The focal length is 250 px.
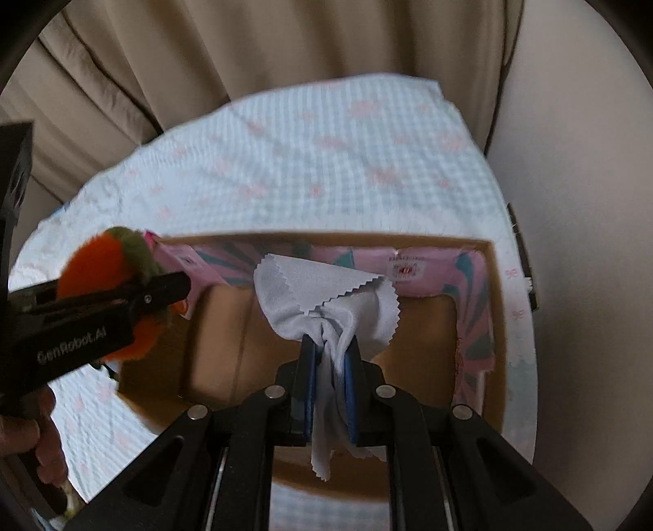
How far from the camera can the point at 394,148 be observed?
0.308 metres

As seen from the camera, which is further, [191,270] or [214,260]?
[191,270]

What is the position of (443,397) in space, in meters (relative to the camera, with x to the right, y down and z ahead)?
(0.102, 0.104, 0.187)

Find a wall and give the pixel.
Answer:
[579, 163]

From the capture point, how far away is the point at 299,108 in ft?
1.149

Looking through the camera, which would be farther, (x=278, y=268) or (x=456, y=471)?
(x=278, y=268)

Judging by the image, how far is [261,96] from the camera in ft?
1.203

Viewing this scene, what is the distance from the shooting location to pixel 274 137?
13.72 inches

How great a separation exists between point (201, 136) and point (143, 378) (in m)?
0.441

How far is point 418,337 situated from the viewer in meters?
0.211

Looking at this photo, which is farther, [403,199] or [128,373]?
[403,199]

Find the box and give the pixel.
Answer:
[424,327]

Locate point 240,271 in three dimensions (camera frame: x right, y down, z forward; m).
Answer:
(-0.082, -0.008, 0.225)

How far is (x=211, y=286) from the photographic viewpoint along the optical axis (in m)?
0.273

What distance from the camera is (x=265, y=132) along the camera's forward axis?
0.354 metres

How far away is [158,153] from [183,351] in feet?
1.580

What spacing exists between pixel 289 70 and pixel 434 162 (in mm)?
427

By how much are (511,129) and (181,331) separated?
663 millimetres

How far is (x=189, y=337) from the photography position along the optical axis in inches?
9.75
